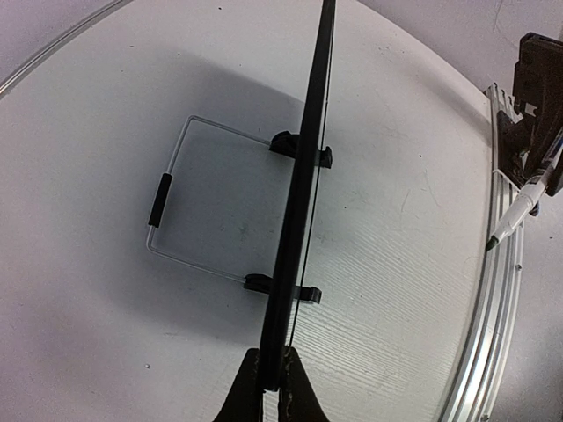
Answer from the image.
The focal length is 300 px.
1. How distant is the point at column 234, row 189 from the point at column 243, row 51 (cm)? A rough figure will do. Reply in plain English.
They're about 22 centimetres apart.
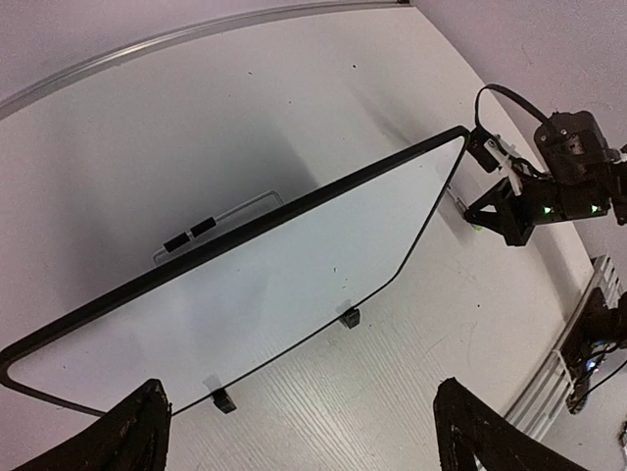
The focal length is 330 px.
2. How distant is the point at column 219, row 16 from the point at column 456, row 68 (cm)? A rough figure will do. Reply in plain English.
They're about 46 centimetres apart.
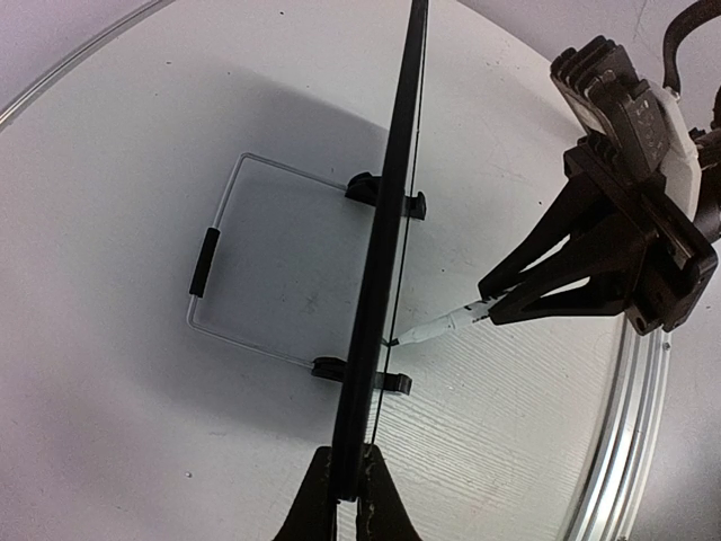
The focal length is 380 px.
3. How distant is the point at column 278, row 106 from the point at column 508, row 38 (cm)? A rough figure will do. Reply in plain English.
They're about 45 centimetres apart.
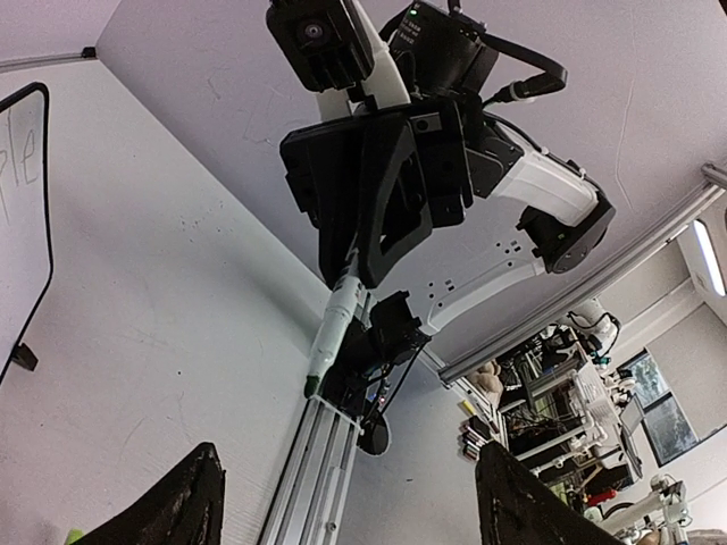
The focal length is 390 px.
4. How distant is the point at column 136, row 472 from the point at column 211, row 462 (cm)? A rough figure will do. Reply in plain English.
They're about 30 centimetres apart.
